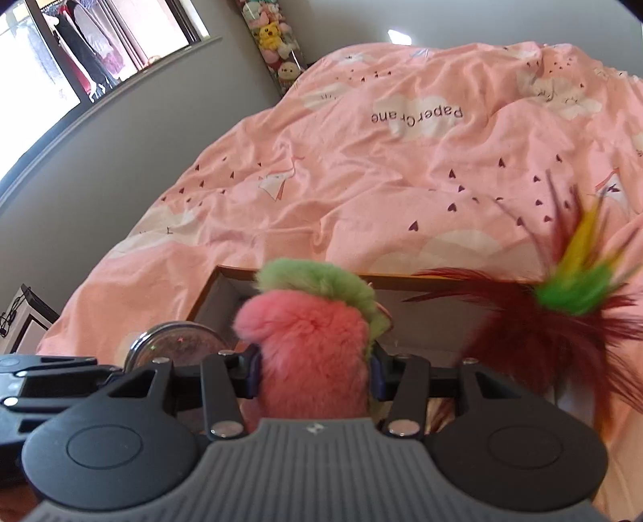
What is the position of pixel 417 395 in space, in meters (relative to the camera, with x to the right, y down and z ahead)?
(0.026, 0.032, 0.070)

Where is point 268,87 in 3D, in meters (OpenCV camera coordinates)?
(-0.354, -1.335, 1.886)

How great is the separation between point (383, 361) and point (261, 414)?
0.156 ft

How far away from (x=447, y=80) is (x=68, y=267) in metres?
1.582

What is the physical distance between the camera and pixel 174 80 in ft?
4.319

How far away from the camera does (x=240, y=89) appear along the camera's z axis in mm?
1702

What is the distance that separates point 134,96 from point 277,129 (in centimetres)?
115.7

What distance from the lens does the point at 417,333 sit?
9.40 inches

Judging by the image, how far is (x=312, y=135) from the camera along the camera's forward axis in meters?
0.555

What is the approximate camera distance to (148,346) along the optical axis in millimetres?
139

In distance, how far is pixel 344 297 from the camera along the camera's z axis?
126mm

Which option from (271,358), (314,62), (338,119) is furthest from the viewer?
(314,62)

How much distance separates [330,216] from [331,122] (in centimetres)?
28.8

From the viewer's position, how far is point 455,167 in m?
0.376

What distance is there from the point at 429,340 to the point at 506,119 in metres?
0.415

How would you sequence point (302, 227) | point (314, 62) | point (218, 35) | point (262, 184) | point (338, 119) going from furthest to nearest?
1. point (314, 62)
2. point (218, 35)
3. point (338, 119)
4. point (262, 184)
5. point (302, 227)

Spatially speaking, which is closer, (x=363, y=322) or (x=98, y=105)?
(x=363, y=322)

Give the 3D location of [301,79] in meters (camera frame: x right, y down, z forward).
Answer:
(-0.054, -0.666, 0.898)

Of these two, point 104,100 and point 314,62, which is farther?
point 314,62

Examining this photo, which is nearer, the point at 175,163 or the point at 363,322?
the point at 363,322

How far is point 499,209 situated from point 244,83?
1987 millimetres

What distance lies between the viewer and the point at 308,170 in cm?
48.2

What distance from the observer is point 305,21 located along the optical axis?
158.6 centimetres
